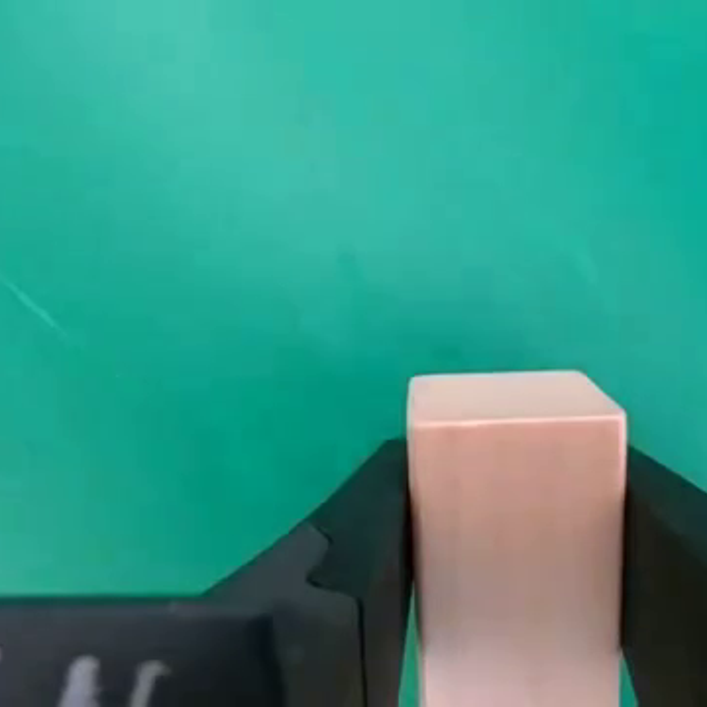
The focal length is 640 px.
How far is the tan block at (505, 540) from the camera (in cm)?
8.7
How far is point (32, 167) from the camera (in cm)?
12.5
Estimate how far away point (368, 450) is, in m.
0.124
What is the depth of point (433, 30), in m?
0.126
